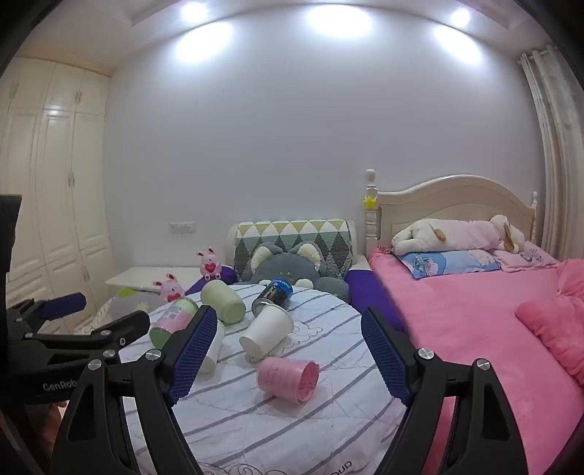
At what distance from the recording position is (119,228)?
62.92 inches

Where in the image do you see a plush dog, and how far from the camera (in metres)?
(456, 233), 1.054 metres

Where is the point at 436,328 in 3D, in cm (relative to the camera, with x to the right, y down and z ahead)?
(47.5, 25.0, 57.8)

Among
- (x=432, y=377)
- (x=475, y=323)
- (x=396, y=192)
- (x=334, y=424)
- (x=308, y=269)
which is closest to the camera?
(x=432, y=377)

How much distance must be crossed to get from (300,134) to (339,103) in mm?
326

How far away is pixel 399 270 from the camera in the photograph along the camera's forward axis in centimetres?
103.7

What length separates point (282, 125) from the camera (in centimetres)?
121.9

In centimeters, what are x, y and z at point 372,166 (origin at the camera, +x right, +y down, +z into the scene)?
(50.4, -50.4, 122.4)

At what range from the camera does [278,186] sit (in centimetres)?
133.7

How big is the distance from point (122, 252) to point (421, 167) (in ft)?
8.101

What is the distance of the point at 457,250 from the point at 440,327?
682mm

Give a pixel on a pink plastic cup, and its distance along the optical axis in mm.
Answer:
(287, 380), 250 mm

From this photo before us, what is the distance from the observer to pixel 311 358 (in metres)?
0.352

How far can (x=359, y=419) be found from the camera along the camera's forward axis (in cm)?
21.8

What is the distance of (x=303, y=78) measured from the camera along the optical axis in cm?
110.8

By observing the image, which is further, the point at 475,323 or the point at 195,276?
the point at 195,276

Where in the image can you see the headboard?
[452, 200]

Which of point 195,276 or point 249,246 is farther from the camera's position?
point 195,276

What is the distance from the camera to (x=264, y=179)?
4.379 ft

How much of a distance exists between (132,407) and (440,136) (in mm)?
1800
